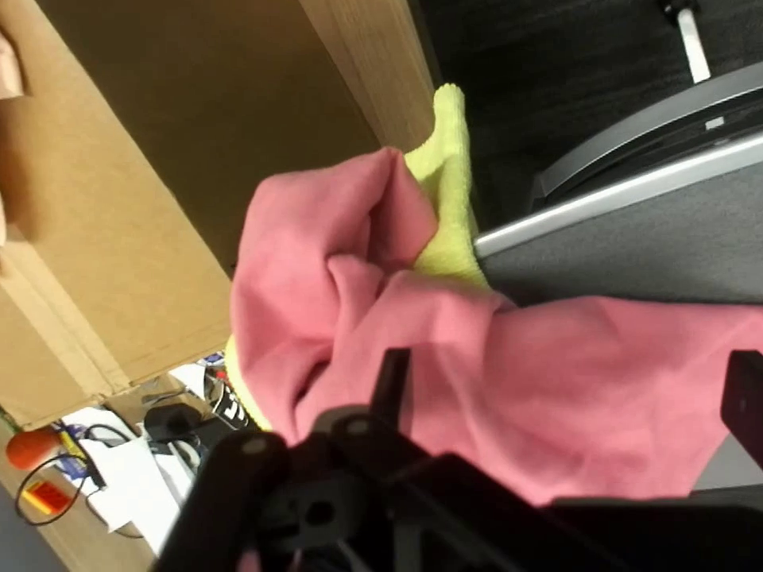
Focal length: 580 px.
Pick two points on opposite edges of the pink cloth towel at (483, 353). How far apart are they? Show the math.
Actual size ≈ 17.9 cm
Edge pixels: (239, 256), (717, 446)
Apparent size = √((717 − 239)² + (446 − 256)²) = 514 px
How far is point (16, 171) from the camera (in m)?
0.395
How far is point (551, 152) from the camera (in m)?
1.280
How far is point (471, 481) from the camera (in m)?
0.091
